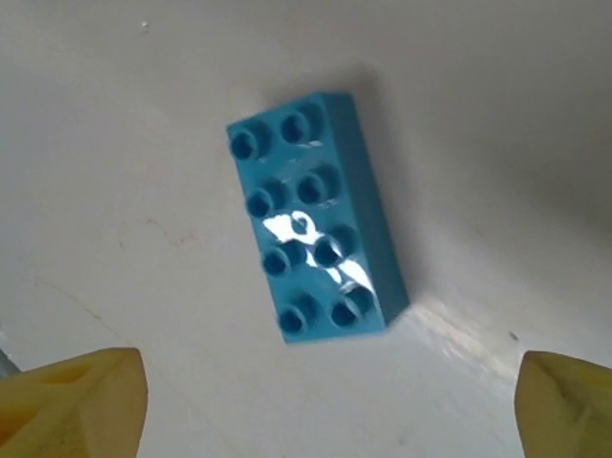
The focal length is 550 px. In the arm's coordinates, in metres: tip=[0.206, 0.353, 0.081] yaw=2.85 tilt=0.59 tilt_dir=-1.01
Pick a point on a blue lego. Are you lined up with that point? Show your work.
Blue lego: pixel (300, 152)
Going straight down, the gripper lands at: (436, 283)
Offset right in the picture: about -0.031 m
Offset up in the picture: about 0.036 m
Picture right, in the arm's axes = (cos(yaw), sin(yaw)) = (cos(2.85), sin(2.85)) = (-0.958, 0.287)
Picture up, in the arm's axes = (-sin(yaw), cos(yaw)) = (-0.287, -0.958)
Move = offset right * picture right + offset up * picture up = -0.031 * (-0.958, 0.287) + 0.036 * (-0.287, -0.958) = (0.019, -0.043) m
New position = tip + move = (0.206, 0.353) + (0.019, -0.043) = (0.225, 0.310) m
Length of the move = sqrt(0.019^2 + (-0.043)^2) = 0.047 m
Lined up (within 0.02 m)? 0.047 >= 0.02, so no
